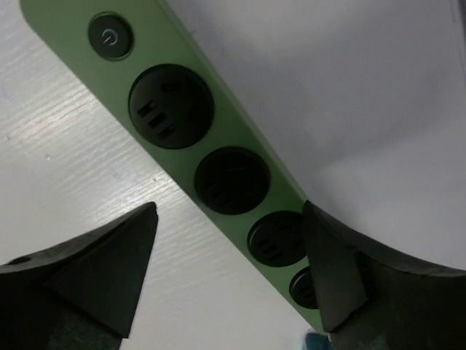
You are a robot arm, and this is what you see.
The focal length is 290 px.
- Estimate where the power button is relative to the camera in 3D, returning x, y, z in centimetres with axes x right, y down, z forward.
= (-4.9, -5.3, 10.8)
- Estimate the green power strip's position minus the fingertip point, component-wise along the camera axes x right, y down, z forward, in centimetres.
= (-6.1, -7.5, -4.3)
